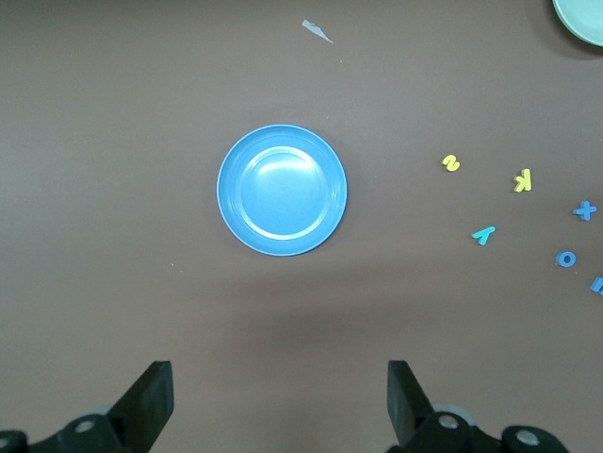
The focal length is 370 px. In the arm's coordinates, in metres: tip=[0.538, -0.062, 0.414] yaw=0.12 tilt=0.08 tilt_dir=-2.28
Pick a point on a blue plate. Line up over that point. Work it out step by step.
Blue plate: pixel (281, 176)
Where the gripper would land: (314, 233)
Error right in the picture ≈ -0.050 m
Error up in the picture ≈ 0.086 m
Picture right, in the arm's axes = (cos(yaw), sin(yaw)) = (cos(0.12), sin(0.12)) = (0.993, 0.120)
Picture up, in the arm's axes = (-sin(yaw), cos(yaw)) = (-0.120, 0.993)
Move = error right × picture right + error up × picture up = -0.050 × (0.993, 0.120) + 0.086 × (-0.120, 0.993) = (-0.060, 0.079) m
Goal = tip + move = (0.538, -0.062) + (-0.060, 0.079) = (0.478, 0.017) m
Length of the move = √((-0.060)² + 0.079²) = 0.099 m
Lined up already (within 0.02 m)? 0.099 ≥ 0.02, so no
